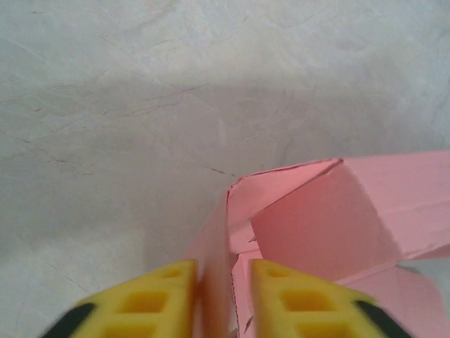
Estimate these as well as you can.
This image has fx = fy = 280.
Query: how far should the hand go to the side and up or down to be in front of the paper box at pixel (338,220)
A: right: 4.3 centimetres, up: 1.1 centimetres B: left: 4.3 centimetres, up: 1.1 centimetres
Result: A
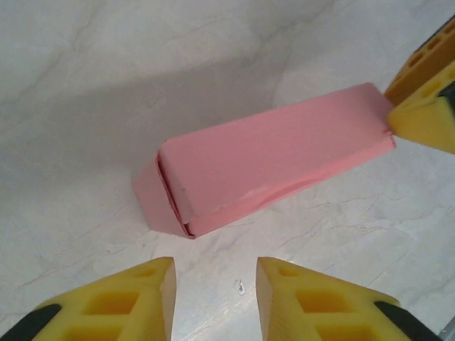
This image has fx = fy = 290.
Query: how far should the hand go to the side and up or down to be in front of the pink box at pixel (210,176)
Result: left: 0.2 centimetres, up: 1.0 centimetres
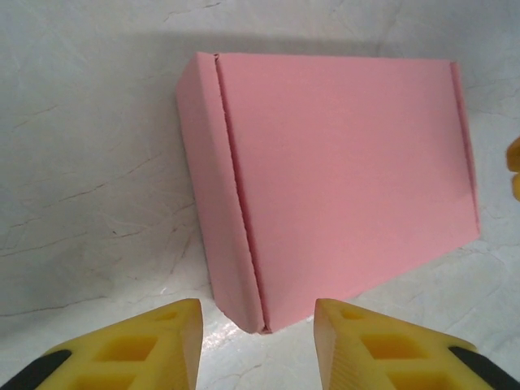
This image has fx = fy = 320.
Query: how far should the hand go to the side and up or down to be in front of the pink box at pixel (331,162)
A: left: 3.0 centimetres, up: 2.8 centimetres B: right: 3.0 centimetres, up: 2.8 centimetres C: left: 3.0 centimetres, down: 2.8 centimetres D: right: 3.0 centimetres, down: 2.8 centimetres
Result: B
